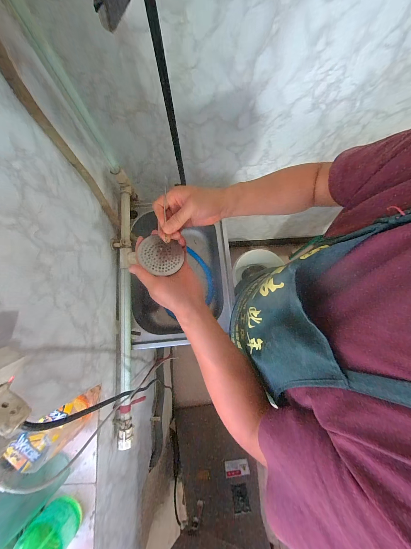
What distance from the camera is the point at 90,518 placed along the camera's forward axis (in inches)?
17.64

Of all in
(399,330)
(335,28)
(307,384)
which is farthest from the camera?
(335,28)

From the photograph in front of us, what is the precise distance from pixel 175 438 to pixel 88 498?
739 mm

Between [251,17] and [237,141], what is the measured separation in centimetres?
26.2

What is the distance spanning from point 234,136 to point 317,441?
697mm

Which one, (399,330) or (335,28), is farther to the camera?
(335,28)

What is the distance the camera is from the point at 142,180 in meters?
0.769

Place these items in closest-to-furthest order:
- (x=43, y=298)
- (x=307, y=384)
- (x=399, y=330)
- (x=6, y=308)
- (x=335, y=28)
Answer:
(x=399, y=330) < (x=307, y=384) < (x=6, y=308) < (x=43, y=298) < (x=335, y=28)

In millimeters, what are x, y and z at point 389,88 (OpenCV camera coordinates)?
(444, -449, 503)

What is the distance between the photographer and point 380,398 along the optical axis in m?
0.173

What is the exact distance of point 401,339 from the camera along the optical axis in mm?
173

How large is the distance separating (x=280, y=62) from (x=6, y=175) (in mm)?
555

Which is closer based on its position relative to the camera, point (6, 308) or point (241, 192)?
point (6, 308)

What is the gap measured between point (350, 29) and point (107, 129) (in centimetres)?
57.9

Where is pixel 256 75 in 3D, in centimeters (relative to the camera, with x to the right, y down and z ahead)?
(11.2, -44.1, 46.2)

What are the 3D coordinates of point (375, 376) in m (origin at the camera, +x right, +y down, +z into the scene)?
(0.149, 0.089, 0.182)

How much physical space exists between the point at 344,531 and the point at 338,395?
10.2 cm

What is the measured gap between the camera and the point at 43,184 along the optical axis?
0.366 m

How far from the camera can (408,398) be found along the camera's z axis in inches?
6.21

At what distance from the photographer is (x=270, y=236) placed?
1344 mm

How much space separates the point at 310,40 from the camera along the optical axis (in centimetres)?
40.5

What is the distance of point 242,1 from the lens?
353 millimetres

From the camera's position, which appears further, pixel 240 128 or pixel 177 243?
pixel 240 128
